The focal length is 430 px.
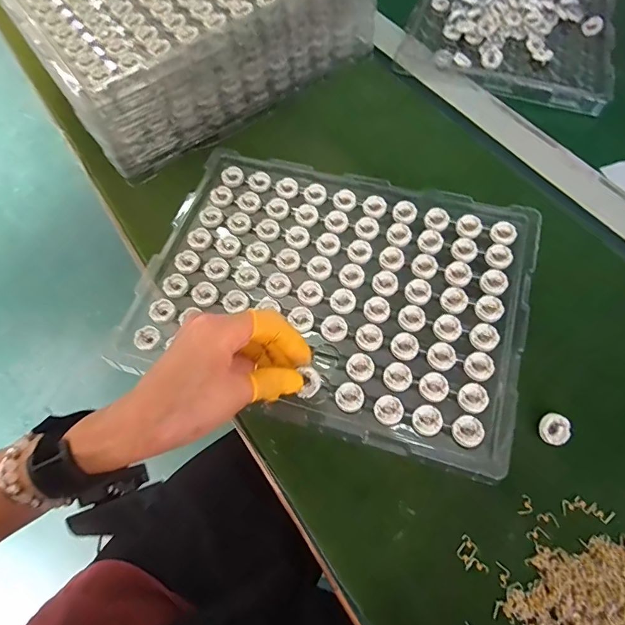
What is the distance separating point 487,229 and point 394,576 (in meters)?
0.312

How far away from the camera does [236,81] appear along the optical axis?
0.481 m

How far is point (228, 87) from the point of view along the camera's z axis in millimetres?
478

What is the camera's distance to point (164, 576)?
41.3 cm

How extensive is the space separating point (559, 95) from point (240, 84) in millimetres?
372

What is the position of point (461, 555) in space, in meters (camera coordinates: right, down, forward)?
(0.107, 0.174, 0.299)

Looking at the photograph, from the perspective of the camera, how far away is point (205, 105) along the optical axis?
0.467 m

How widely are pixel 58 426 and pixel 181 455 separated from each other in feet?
0.861

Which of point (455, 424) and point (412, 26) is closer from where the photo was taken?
point (455, 424)

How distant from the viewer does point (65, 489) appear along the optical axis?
0.282 meters

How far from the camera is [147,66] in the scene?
16.21 inches

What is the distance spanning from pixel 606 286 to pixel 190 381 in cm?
37.6

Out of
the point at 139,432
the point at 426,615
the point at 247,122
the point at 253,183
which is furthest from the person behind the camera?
the point at 247,122

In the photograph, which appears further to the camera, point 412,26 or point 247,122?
point 412,26

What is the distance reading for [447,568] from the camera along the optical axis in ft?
0.974

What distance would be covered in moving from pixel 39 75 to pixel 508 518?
731 millimetres

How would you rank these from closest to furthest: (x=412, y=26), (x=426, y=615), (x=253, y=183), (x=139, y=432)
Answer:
(x=139, y=432)
(x=426, y=615)
(x=253, y=183)
(x=412, y=26)

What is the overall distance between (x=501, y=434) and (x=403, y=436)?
0.074m

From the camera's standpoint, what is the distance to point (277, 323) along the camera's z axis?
0.940ft

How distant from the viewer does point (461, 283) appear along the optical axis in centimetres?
38.8

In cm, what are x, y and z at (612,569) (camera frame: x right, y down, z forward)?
(20.4, 17.4, 27.9)

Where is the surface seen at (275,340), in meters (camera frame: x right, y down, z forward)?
(-0.024, 0.019, 0.287)
